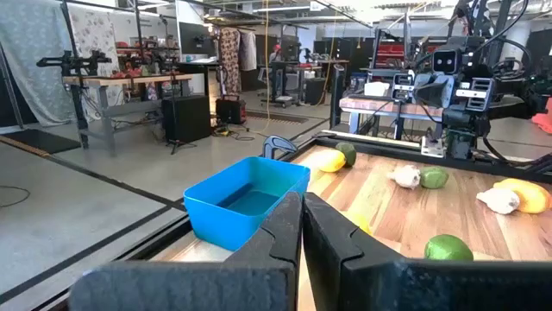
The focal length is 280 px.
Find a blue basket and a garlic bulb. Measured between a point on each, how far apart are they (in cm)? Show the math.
Blue basket: pixel (230, 201), depth ≈ 47.9 cm
Garlic bulb: pixel (501, 199), depth ≈ 45.4 cm
Difference in the image plane ≈ 44.8 cm
Depth difference = 47.9 - 45.4 = 2.5 cm
Total distance = √(difference in the image plane² + depth difference²) = √(44.8² + 2.5²) = 44.9 cm
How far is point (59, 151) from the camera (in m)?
3.257
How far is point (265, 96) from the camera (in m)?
5.877
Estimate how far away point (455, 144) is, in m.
0.660
